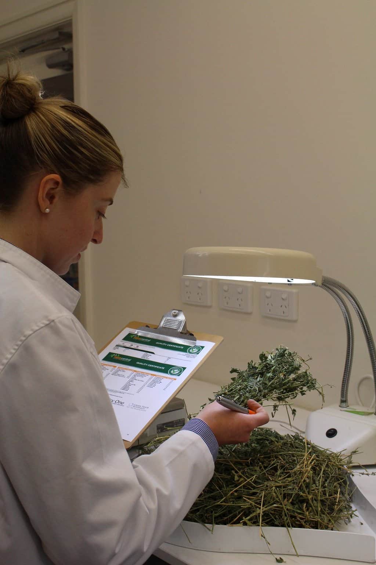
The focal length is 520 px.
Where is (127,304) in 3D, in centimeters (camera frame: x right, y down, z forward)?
(-25, 9, 218)

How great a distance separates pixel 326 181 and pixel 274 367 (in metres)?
0.71

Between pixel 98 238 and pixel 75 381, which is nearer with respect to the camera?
pixel 75 381

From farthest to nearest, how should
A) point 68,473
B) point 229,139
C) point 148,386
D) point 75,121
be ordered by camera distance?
point 229,139
point 148,386
point 75,121
point 68,473

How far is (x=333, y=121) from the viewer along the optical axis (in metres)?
1.51

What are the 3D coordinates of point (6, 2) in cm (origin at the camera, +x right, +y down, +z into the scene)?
(-86, -133, 248)

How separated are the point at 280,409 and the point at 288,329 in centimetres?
25

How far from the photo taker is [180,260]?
1.97 m

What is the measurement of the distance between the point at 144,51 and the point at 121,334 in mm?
1210

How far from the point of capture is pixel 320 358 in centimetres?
160

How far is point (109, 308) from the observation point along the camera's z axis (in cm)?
227

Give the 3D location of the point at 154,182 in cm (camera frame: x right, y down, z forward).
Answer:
(-13, -39, 202)

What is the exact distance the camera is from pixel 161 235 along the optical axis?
202 cm

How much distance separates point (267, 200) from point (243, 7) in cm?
62

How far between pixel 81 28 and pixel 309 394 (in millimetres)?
1735

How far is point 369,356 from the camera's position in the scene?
1.49 metres

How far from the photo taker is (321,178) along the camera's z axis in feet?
5.08

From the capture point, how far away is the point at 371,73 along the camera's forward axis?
142 centimetres

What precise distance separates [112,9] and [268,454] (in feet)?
6.07

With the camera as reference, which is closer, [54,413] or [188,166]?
[54,413]

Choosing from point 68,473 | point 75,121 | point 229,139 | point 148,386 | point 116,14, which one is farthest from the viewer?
point 116,14

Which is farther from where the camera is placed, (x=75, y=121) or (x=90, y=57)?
(x=90, y=57)

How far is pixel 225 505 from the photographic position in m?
0.89
